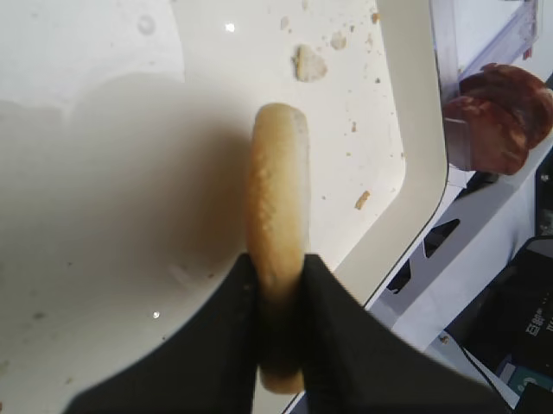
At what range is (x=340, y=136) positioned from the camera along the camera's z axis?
219 millimetres

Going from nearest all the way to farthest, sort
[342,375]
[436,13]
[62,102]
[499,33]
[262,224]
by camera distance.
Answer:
[342,375] → [262,224] → [62,102] → [436,13] → [499,33]

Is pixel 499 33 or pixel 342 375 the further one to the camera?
pixel 499 33

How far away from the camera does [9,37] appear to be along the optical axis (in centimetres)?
11.2

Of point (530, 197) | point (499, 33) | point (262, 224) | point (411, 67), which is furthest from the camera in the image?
point (530, 197)

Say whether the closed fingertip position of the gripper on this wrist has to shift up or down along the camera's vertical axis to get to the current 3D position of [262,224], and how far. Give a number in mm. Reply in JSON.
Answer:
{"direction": "up", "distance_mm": 19}

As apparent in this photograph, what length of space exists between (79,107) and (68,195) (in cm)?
2.8

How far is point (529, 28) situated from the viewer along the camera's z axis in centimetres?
34.5

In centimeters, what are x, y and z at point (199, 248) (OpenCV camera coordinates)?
(-3.2, 2.5, 17.5)

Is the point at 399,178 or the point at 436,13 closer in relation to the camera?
the point at 436,13

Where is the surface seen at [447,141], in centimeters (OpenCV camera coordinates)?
(10.7, -2.9, 26.8)

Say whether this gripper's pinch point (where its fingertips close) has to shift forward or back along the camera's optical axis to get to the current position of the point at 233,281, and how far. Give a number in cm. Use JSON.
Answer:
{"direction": "back", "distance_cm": 2.3}

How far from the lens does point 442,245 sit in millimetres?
454

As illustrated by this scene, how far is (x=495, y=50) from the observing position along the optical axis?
0.314 m

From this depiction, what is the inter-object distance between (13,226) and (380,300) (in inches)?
18.33

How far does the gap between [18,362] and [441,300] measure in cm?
46.7

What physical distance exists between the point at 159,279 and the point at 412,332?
462 millimetres

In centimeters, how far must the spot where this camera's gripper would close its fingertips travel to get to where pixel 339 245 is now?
13.3

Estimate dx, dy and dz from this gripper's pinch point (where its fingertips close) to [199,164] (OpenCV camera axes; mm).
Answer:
(-31, -37, 42)

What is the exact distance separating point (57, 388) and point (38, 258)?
5.2 cm

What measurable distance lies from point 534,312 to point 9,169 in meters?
3.468

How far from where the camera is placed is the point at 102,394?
0.184 ft

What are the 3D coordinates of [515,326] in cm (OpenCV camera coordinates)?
(161.5, 94.6, 289.8)

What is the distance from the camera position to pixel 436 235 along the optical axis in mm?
458

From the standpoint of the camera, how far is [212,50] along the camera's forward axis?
154 mm

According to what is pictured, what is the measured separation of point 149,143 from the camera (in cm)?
14.7
